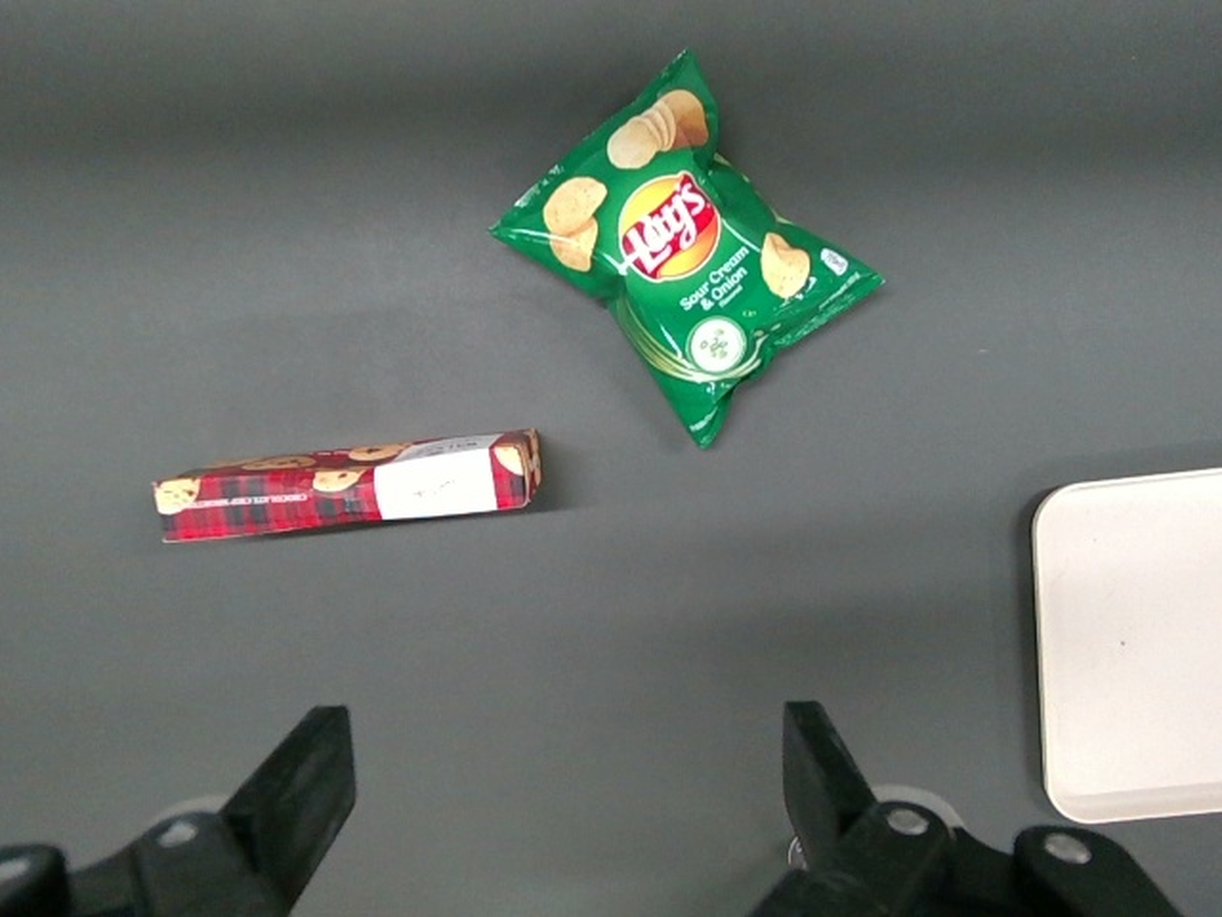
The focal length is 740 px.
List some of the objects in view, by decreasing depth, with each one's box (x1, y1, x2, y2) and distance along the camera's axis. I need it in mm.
- white plastic tray: [1033, 470, 1222, 823]; 553 mm
- red cookie box: [153, 430, 540, 543]; 463 mm
- green chip bag: [491, 52, 882, 447]; 460 mm

